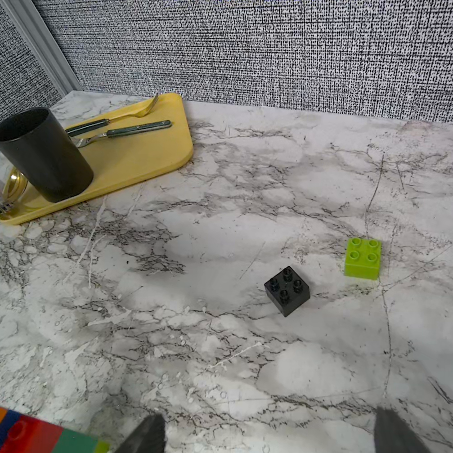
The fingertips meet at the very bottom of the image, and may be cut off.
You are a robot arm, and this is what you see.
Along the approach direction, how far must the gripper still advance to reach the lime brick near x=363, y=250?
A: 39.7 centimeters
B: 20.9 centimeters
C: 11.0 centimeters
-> B
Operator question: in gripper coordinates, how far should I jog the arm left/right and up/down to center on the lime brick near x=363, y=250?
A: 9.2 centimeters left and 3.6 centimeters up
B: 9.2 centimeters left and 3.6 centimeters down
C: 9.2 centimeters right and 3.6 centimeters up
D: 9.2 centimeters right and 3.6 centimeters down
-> D
